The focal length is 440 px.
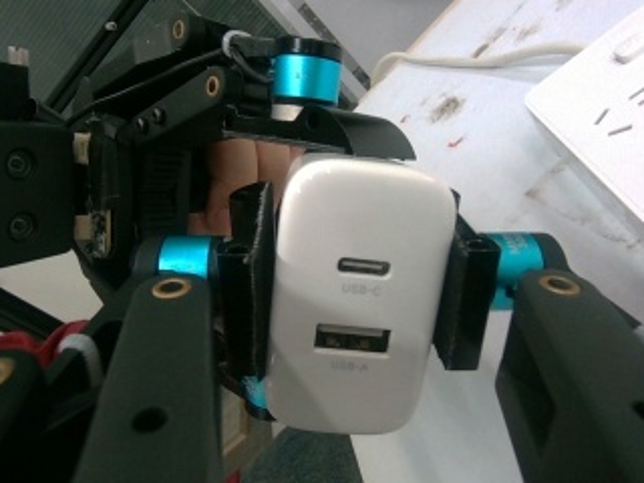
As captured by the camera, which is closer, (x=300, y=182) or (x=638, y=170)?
(x=300, y=182)

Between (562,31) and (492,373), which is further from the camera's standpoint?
(562,31)

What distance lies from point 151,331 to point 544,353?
5.9 centimetres

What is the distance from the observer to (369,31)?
206.0 cm

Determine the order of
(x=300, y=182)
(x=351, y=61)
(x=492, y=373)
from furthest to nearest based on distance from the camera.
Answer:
(x=351, y=61)
(x=492, y=373)
(x=300, y=182)

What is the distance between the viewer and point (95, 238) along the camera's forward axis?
0.150 meters

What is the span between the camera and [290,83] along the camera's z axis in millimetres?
108

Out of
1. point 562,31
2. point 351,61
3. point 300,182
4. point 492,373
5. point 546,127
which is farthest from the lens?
point 351,61

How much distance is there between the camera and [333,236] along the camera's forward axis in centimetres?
8.7

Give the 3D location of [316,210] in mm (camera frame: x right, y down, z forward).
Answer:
(-1, -6, 86)

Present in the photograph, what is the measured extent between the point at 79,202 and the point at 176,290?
9.4cm

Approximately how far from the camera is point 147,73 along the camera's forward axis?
13.1 cm

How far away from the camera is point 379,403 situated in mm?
95

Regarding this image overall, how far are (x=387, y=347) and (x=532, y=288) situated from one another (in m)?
0.031

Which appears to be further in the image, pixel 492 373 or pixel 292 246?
pixel 492 373

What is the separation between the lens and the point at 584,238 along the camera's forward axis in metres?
0.185

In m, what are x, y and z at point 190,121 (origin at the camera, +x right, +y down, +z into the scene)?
(-0.037, -0.034, 0.121)

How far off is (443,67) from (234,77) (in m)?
0.340

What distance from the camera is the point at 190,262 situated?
3.54 inches

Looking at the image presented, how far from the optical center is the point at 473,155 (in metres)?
0.280

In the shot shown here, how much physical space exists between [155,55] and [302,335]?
92 millimetres

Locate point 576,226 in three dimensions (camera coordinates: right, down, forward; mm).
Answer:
(109, -6, 191)

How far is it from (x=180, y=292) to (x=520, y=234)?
7.2cm
